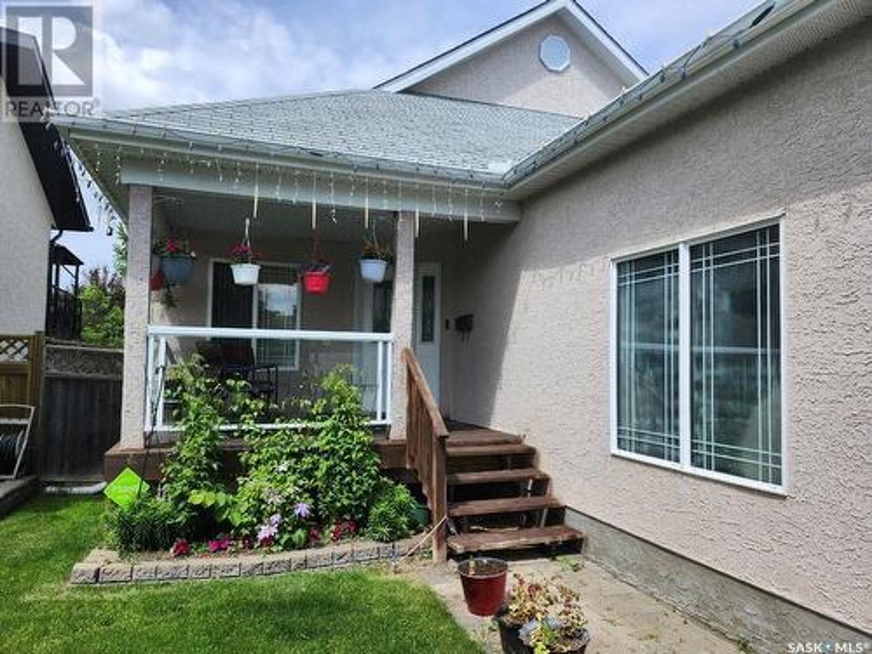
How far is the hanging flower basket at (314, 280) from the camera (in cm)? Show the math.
Endpoints: (302, 281), (330, 281)
Real span ≈ 31.1 cm
Span in the image = 330 − 302 = 28 px
Focal length ≈ 590 px
Depth = focal length × real span / span in the image = 590 × 31.1 / 28 = 655.3 cm
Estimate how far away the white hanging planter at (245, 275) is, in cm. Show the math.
Endpoints: (230, 267), (260, 267)
Real span ≈ 32.5 cm
Span in the image = 260 − 230 = 30 px
Depth = focal length × real span / span in the image = 590 × 32.5 / 30 = 639.2 cm
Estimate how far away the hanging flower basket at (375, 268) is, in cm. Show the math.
Endpoints: (359, 270), (386, 270)
Real span ≈ 30.8 cm
Span in the image = 386 − 359 = 27 px
Depth = focal length × real span / span in the image = 590 × 30.8 / 27 = 673.0 cm
